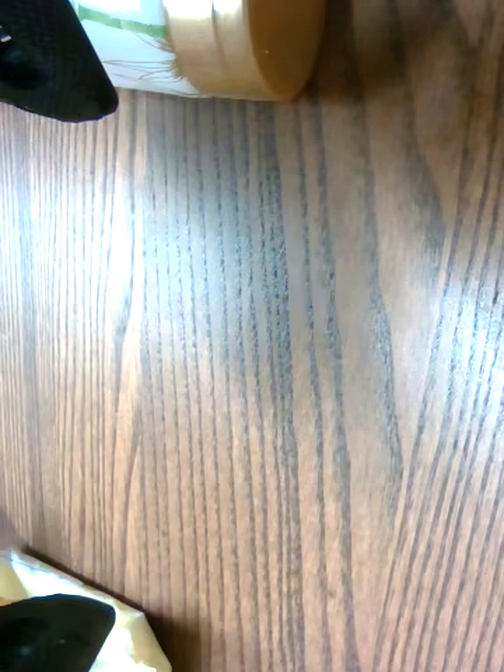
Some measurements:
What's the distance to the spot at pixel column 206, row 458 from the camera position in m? approximately 0.199 m
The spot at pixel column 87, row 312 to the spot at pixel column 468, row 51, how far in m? approximately 0.180 m
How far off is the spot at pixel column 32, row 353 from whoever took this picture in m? approximately 0.244 m
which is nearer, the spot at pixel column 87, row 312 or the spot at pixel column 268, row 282 the spot at pixel column 268, row 282
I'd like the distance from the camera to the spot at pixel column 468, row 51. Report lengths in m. approximately 0.131 m
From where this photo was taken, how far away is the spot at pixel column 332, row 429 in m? approximately 0.168 m
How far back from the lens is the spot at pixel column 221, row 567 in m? approximately 0.205 m
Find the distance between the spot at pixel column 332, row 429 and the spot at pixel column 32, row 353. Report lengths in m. approximately 0.168 m
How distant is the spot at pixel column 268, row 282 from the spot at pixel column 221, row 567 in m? approximately 0.133 m
